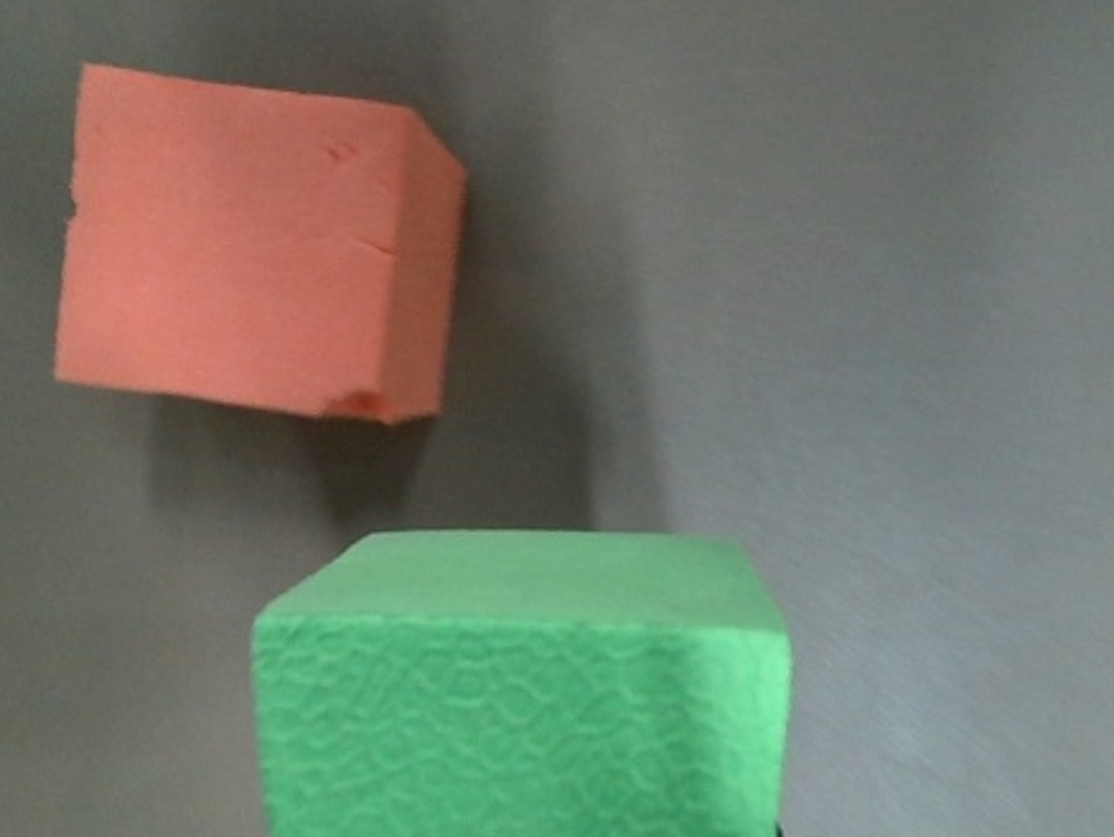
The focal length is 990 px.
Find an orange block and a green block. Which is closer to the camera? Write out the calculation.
Orange block: pixel (260, 237), depth ~ 17.7 cm
Green block: pixel (520, 728), depth ~ 11.4 cm
Compare the depths: 11.4 < 17.7
Answer: green block
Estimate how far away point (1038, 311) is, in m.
0.232
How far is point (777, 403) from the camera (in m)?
0.235
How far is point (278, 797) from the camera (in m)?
0.116
